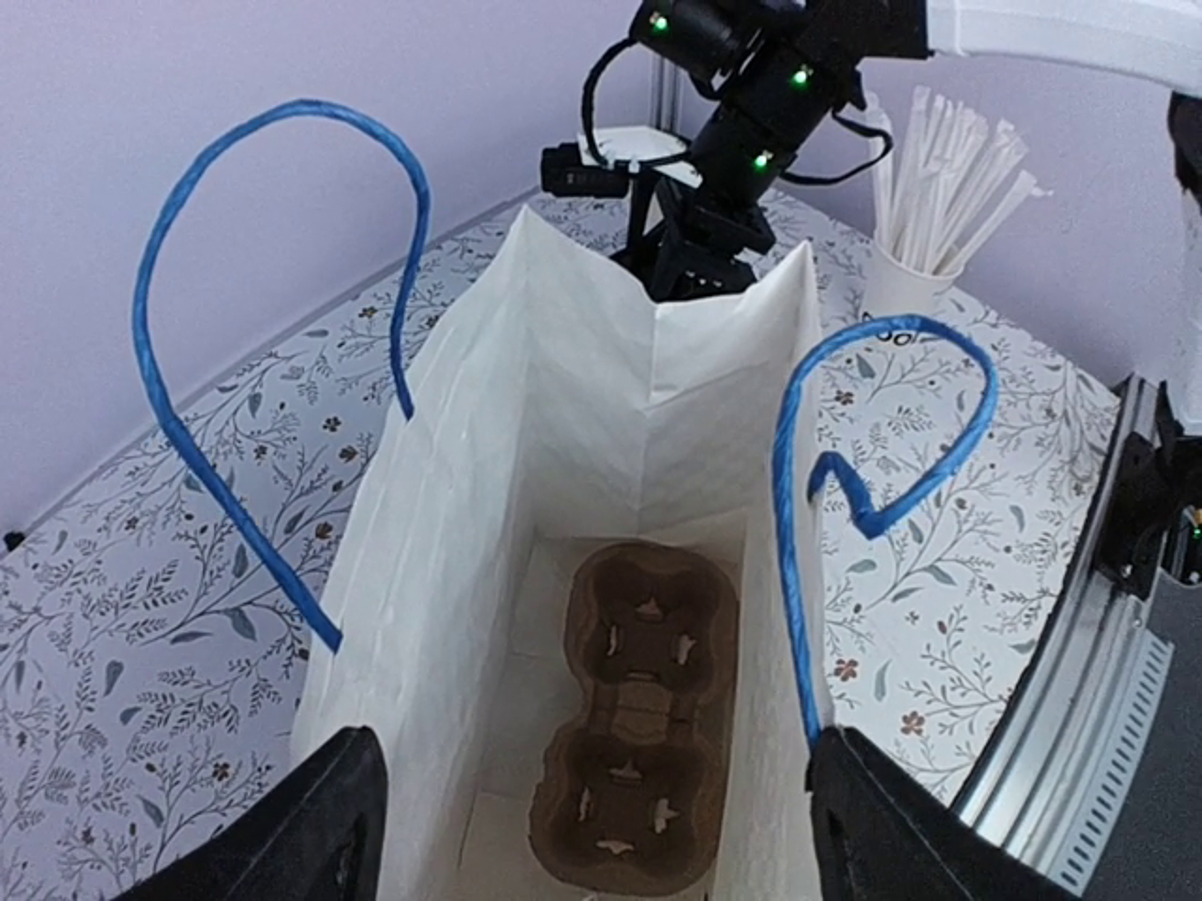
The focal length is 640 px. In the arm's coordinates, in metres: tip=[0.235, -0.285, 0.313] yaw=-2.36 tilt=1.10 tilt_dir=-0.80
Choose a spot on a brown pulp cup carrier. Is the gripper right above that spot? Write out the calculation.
Brown pulp cup carrier: pixel (631, 789)
Spot straight below the gripper: (589, 835)
Offset right in the picture ≈ 0.027 m
Offset up in the picture ≈ 0.030 m
Picture right, in the arm's axes = (cos(yaw), sin(yaw)) = (cos(-2.36), sin(-2.36)) = (-0.710, -0.704)
Picture up, in the arm's axes = (-sin(yaw), cos(yaw)) = (0.704, -0.710)
Move = offset right × picture right + offset up × picture up = 0.027 × (-0.710, -0.704) + 0.030 × (0.704, -0.710) = (0.002, -0.040) m
Target = tip + move = (0.235, -0.285) + (0.002, -0.040) = (0.237, -0.325) m
Length of the move = √(0.002² + (-0.040)²) = 0.040 m
Lined up (within 0.02 m)? 0.040 ≥ 0.02, so no
